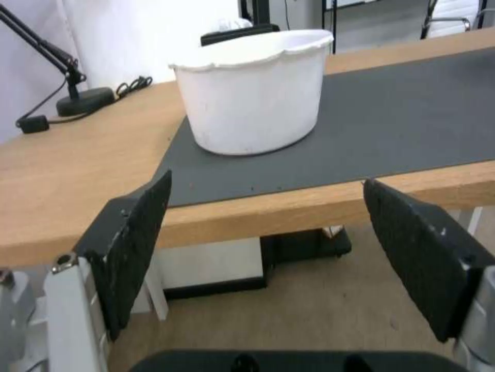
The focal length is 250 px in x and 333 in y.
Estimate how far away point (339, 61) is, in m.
0.698
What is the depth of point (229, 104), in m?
0.283
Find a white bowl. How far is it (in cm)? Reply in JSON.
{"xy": [250, 88], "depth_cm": 27.2}
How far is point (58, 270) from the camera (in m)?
0.071
